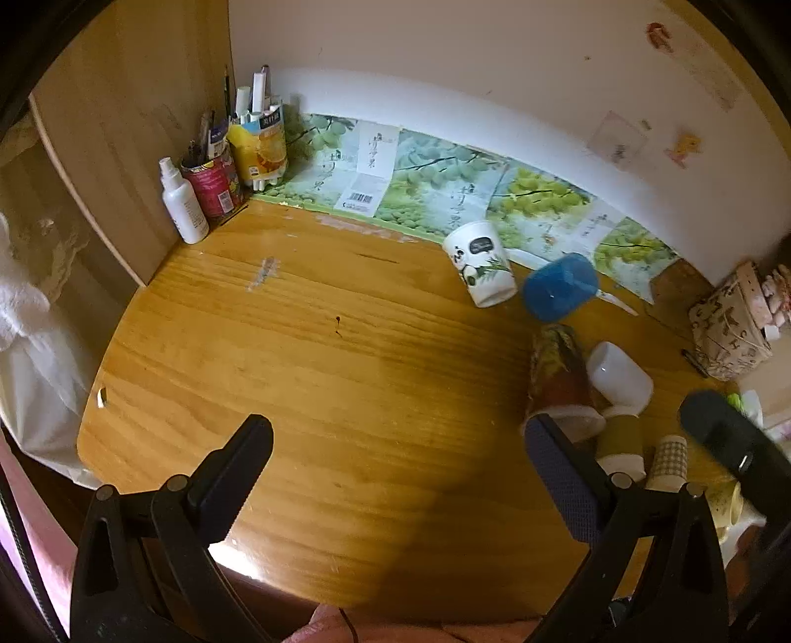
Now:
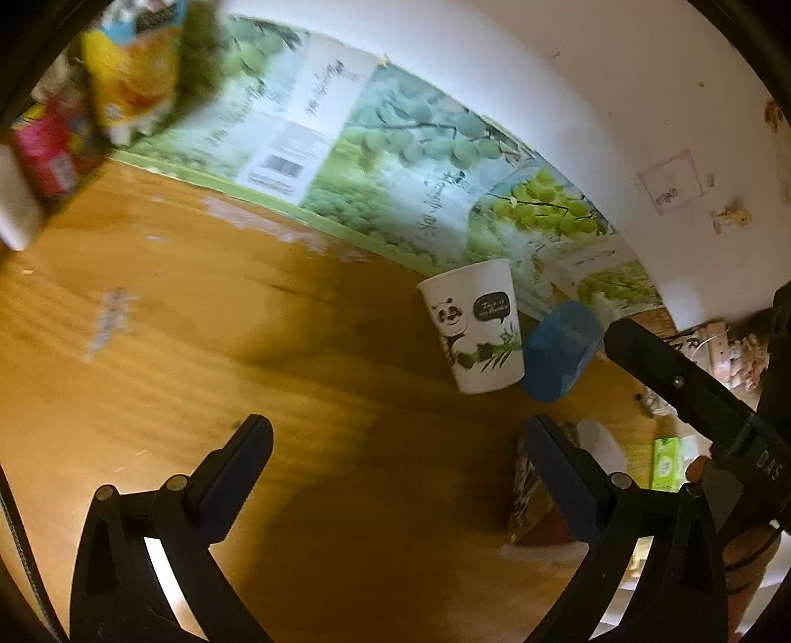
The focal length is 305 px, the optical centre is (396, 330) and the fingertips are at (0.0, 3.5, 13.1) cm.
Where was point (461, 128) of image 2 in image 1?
[458, 156]
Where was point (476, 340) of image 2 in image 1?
[474, 265]
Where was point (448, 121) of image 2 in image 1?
[449, 154]
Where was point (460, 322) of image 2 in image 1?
[464, 257]
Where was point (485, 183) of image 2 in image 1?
[488, 188]
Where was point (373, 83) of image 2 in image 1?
[401, 143]
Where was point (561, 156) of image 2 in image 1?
[525, 152]
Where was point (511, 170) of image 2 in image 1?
[500, 174]
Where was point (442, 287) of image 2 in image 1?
[452, 241]
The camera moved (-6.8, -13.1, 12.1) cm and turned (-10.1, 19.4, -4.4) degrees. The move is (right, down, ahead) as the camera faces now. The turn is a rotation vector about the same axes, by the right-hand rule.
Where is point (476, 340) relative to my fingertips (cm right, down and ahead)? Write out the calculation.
Same point in image 1: (474, 265)
Lens distortion: small
With the camera's turn undone = (474, 265) rotated by (10.1, -19.4, 4.4) degrees = (377, 211)
Shift in y = 211 − 340 = -129 px
Pixels from centre = 211 − 330 = -119 px
Depth = (focal length × move down − pixels from centre × move ahead) ÷ shift = (305 × (-13.1) − (-119) × 12.1) ÷ (-129) = (-3995.5 − (-1439.9)) ÷ (-129) = -2555.6 ÷ (-129) = 19.8 cm
Right of the camera = (x − centre x) × depth ÷ focal length = (476 − 396) × 19.8 ÷ 305 = 5.2 cm
Down from the camera = (y − centre y) × depth ÷ focal length = (340 − 330) × 19.8 ÷ 305 = 0.6 cm
From the fingertips = (right, down, depth) − fingertips = (5.2, 0.6, 19.8) − (0.0, 3.5, 13.1) = (5.2, -2.9, 6.7) cm
Is that point where the fingertips would close? no
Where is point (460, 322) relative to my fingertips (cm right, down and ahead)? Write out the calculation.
Same point in image 1: (464, 257)
Lens distortion: small
With the camera's turn undone = (464, 257) rotated by (10.1, -19.4, 4.4) degrees = (368, 201)
Shift in y = 201 − 322 = -121 px
Pixels from centre = 201 − 330 = -129 px
Depth = (focal length × move down − pixels from centre × move ahead) ÷ shift = (305 × (-13.1) − (-129) × 12.1) ÷ (-121) = (-3995.5 − (-1560.9)) ÷ (-121) = -2434.6 ÷ (-121) = 20.1 cm
Right of the camera = (x − centre x) × depth ÷ focal length = (460 − 396) × 20.1 ÷ 305 = 4.2 cm
Down from the camera = (y − centre y) × depth ÷ focal length = (322 − 330) × 20.1 ÷ 305 = -0.5 cm
From the fingertips = (right, down, depth) − fingertips = (4.2, -0.5, 20.1) − (0.0, 3.5, 13.1) = (4.2, -4.0, 7.0) cm
Is that point where the fingertips would close? no
